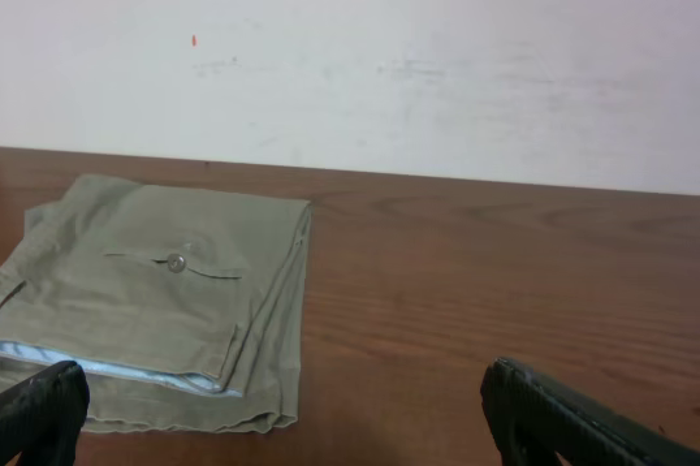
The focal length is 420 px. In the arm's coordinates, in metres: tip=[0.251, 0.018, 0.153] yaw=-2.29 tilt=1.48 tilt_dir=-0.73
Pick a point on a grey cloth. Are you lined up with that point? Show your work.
Grey cloth: at (177, 333)
Where the gripper would land, going straight down: below the image
Offset right in the image ≈ -0.070 m
Offset up in the image ≈ 0.154 m
Image right, in the arm's axes = (cos(yaw), sin(yaw)) = (cos(-2.29), sin(-2.29)) = (-0.659, -0.752)
Image up, in the arm's axes = (-sin(yaw), cos(yaw)) = (0.752, -0.659)
Move = offset right * image right + offset up * image up = -0.070 * (-0.659, -0.752) + 0.154 * (0.752, -0.659) = (0.162, -0.049) m
Target = tip + move = (0.251, 0.018) + (0.162, -0.049) = (0.413, -0.031) m
Distance to move = sqrt(0.162^2 + (-0.049)^2) = 0.169 m
Lined up (within 0.02 m)? 0.169 >= 0.02, so no
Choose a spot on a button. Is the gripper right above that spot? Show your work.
Button: at (175, 259)
Where the gripper would land, going straight down: below the image
Offset right in the image ≈ -0.091 m
Offset up in the image ≈ 0.241 m
Image right, in the arm's axes = (cos(yaw), sin(yaw)) = (cos(-2.29), sin(-2.29)) = (-0.659, -0.752)
Image up, in the arm's axes = (-sin(yaw), cos(yaw)) = (0.752, -0.659)
Move = offset right * image right + offset up * image up = -0.091 * (-0.659, -0.752) + 0.241 * (0.752, -0.659) = (0.241, -0.090) m
Target = tip + move = (0.251, 0.018) + (0.241, -0.090) = (0.492, -0.072) m
Distance to move = sqrt(0.241^2 + (-0.090)^2) = 0.257 m
Lined up (within 0.02 m)? 0.257 >= 0.02, so no
